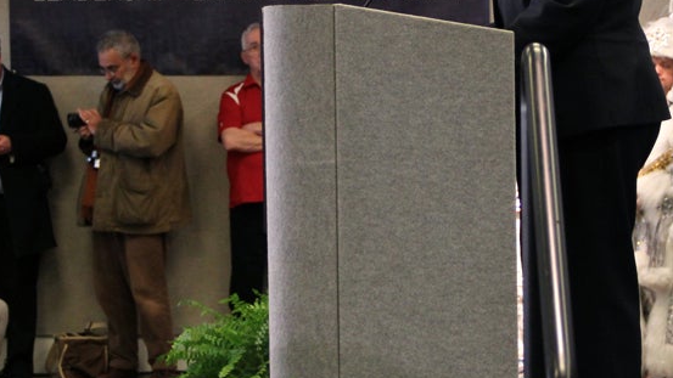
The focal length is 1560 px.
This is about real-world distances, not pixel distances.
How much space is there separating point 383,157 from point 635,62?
871 mm

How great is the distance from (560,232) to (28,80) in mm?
5579

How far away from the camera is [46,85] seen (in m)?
7.69

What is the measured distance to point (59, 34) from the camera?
7721mm

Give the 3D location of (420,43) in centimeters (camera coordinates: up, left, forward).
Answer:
(22, -13, 240)

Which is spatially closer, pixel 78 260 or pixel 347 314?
pixel 347 314

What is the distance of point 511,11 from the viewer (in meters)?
3.13

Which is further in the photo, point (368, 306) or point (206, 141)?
point (206, 141)

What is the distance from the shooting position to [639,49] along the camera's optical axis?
306 centimetres

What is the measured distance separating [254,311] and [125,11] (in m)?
4.27

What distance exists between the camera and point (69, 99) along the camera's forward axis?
7.75 meters

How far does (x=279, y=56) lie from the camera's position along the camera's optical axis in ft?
7.63

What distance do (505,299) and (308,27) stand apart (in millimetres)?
537

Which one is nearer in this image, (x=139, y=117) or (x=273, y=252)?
(x=273, y=252)

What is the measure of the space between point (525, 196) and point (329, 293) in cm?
40

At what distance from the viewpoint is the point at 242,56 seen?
24.5 ft

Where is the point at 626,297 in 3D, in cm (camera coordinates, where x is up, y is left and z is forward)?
(-21, -56, 302)

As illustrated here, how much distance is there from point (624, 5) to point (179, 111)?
4.52m

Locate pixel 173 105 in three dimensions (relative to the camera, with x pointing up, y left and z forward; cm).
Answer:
(40, 77, 736)

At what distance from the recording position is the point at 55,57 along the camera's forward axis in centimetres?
773

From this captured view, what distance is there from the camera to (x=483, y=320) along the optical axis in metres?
2.44
